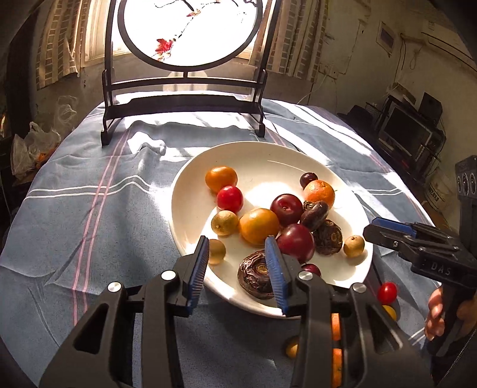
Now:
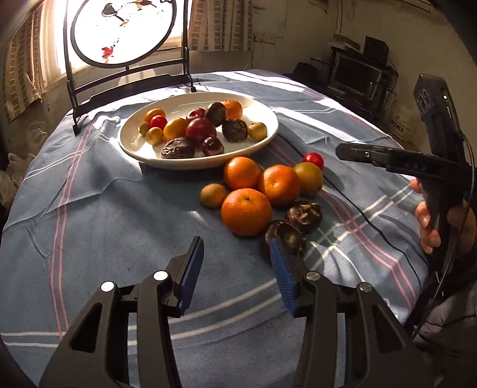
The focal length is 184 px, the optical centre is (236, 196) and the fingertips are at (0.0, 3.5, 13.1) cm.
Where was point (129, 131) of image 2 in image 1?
[182, 192]
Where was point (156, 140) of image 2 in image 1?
[228, 232]
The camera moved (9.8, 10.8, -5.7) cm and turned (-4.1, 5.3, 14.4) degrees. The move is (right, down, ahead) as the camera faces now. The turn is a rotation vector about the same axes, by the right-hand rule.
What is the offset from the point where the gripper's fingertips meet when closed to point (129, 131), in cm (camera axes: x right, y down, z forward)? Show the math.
Match in image 1: (182, 192)
Lens distortion: too large to triangulate
Depth ≈ 25.0 cm
Right of the camera ≈ -17.6 cm
Down from the camera ≈ -10.6 cm
From the fingertips = (right, down, depth) − fingertips = (-17.6, -10.6, 25.0) − (0.0, 3.5, 13.1) = (-17.6, -14.1, 11.9) cm
Is that point where the fingertips would close? no
